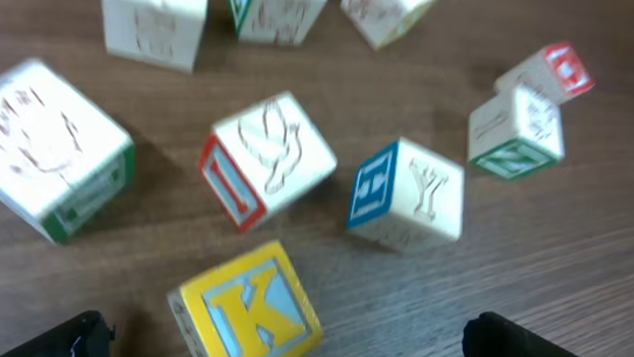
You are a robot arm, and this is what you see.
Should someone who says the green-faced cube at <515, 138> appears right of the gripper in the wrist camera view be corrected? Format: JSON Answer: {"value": "no"}
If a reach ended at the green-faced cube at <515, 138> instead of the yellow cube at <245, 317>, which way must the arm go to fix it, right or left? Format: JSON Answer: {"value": "left"}
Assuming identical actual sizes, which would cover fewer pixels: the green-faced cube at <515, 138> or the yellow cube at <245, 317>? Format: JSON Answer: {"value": "the green-faced cube"}
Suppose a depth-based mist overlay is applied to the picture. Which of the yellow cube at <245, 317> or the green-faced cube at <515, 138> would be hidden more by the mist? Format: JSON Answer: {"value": "the green-faced cube"}
